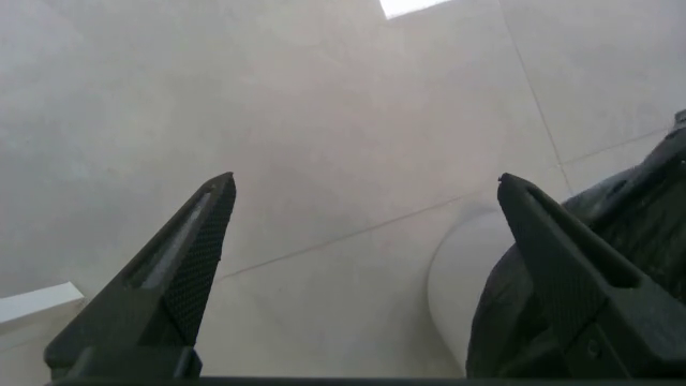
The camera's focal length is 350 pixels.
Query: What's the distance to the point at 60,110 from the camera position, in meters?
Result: 0.455
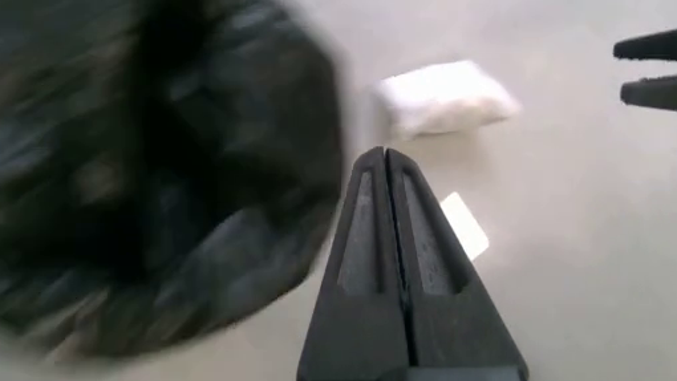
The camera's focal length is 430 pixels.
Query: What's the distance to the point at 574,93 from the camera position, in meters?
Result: 0.666
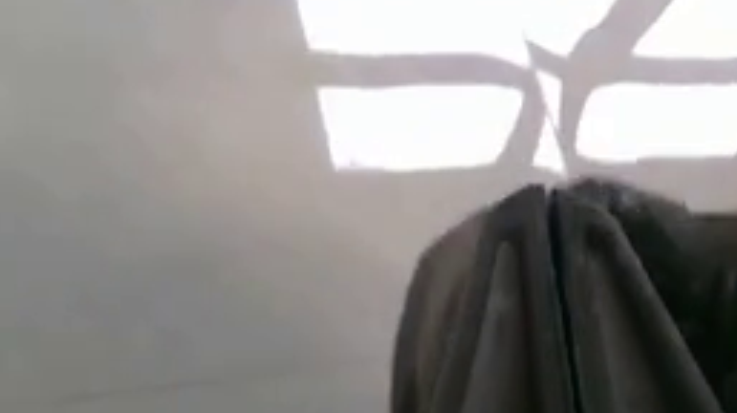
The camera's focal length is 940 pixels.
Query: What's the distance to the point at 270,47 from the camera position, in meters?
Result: 0.838
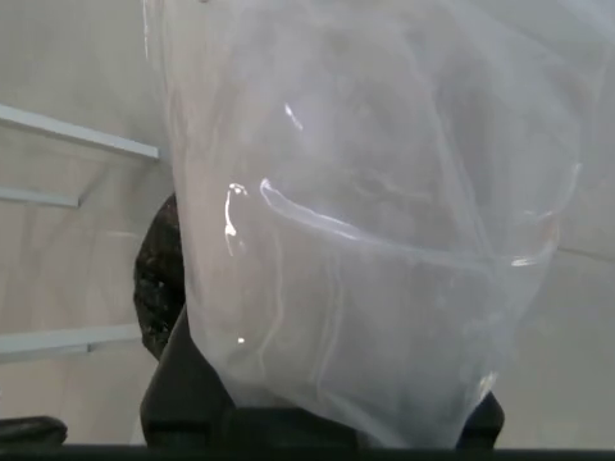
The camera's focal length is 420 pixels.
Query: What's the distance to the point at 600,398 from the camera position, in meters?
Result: 0.467
